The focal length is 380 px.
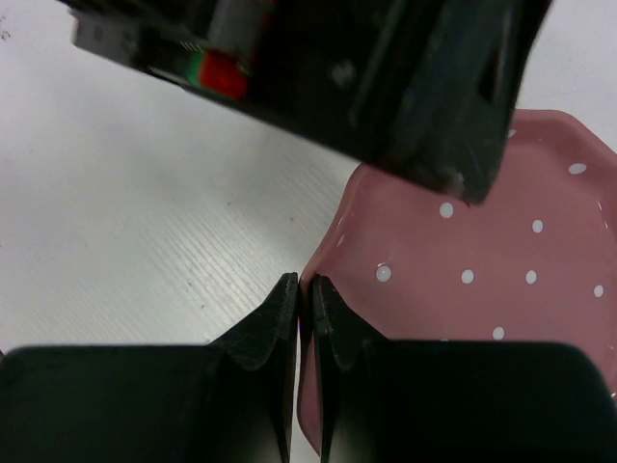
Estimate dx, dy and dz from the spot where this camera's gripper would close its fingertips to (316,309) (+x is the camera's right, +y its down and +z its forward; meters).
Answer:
(0.003, 0.003, -0.037)

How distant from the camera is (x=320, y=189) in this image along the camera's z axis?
223 millimetres

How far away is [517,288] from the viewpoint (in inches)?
7.24

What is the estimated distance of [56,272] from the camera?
9.33 inches

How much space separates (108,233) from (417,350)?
0.24 meters

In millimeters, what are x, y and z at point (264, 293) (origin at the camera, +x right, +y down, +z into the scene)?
(-24, 37, 222)

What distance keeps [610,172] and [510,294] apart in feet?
0.23

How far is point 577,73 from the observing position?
21.1 centimetres

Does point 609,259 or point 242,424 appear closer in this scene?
point 242,424

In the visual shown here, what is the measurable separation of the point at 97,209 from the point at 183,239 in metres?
0.06

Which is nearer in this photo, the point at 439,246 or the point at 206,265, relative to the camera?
the point at 439,246

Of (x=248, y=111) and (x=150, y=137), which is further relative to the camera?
(x=150, y=137)

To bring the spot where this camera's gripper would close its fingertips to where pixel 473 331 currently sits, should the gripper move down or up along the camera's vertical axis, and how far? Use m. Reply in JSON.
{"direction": "down", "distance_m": 0.028}

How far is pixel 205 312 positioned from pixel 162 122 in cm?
12.0

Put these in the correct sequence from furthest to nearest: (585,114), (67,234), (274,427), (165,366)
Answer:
(67,234) > (585,114) > (274,427) > (165,366)

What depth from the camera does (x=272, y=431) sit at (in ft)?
0.25

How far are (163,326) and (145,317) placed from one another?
13mm

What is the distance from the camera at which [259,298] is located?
222mm

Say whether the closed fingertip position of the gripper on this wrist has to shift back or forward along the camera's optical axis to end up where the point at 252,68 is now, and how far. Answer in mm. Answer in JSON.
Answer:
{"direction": "back", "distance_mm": 90}

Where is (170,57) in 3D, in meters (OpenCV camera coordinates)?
(-0.022, -0.028, 0.060)

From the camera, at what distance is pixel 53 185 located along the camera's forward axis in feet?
0.79

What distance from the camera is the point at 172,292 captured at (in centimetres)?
22.8

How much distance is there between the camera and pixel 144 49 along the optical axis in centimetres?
6.3

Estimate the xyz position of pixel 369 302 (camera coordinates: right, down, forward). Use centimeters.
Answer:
(2.9, 3.2, 16.9)

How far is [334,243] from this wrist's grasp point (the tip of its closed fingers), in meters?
0.02

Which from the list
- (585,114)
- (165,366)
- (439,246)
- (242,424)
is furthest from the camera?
(585,114)
